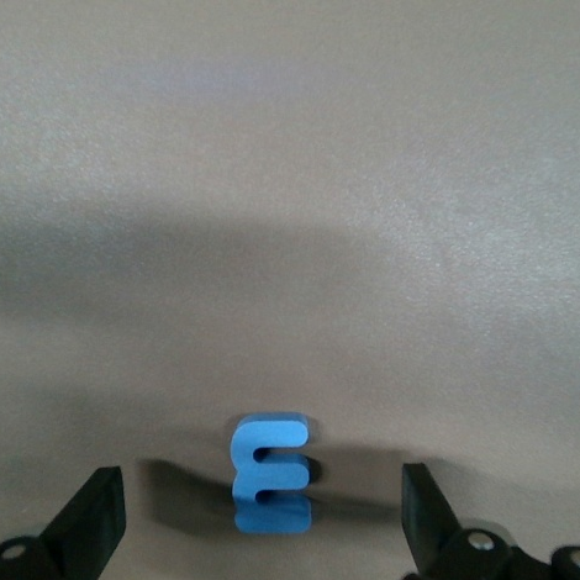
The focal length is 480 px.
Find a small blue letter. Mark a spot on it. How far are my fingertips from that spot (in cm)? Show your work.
Where the fingertips would meet: at (263, 472), depth ≈ 16.4 cm
Small blue letter: at (265, 506), depth ≈ 14.8 cm
Ahead = object depth − fingertip depth = 14.8 − 16.4 = -1.6 cm
Right of the fingertips ≈ 0.2 cm
Down from the fingertips ≈ 0.5 cm
Distance = √(ahead² + right² + down²) = √((-1.6)² + 0.2² + 0.5²) = 1.7 cm
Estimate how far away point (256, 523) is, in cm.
14.9
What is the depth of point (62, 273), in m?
0.15
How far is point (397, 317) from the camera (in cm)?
14.8
